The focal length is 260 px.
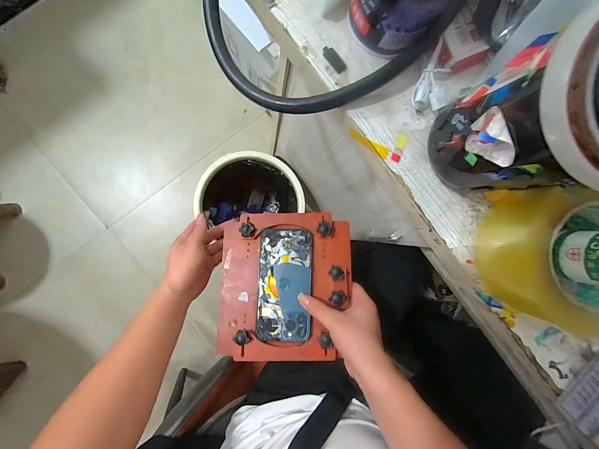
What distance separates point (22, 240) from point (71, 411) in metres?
0.939

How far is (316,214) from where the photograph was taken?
0.404 meters

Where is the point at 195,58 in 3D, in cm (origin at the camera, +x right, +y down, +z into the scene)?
(-35.9, -57.4, 90.3)

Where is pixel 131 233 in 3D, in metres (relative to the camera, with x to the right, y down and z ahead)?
(-0.579, 0.032, 0.897)

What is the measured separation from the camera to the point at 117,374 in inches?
11.50

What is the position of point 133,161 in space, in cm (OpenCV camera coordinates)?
(-57.3, -21.9, 90.1)

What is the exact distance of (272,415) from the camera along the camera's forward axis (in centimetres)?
38.1

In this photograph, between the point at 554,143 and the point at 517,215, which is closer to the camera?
the point at 554,143

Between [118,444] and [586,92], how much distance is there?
45.3cm

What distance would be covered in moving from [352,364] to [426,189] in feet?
0.733

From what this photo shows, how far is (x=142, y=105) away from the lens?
0.919 meters

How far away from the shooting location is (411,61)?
21.4 centimetres

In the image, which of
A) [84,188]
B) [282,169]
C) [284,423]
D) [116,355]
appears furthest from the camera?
[84,188]

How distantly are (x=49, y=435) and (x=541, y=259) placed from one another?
461mm

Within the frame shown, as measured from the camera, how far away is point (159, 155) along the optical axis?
2.971ft

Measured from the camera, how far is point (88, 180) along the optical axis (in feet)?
2.929

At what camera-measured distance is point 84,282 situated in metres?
0.888

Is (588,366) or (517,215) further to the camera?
(588,366)

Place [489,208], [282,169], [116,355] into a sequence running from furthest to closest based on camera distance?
[282,169] > [116,355] > [489,208]

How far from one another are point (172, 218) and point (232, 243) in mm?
612

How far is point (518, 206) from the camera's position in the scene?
0.699ft

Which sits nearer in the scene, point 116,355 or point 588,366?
point 588,366

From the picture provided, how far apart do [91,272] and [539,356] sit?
3.736 feet
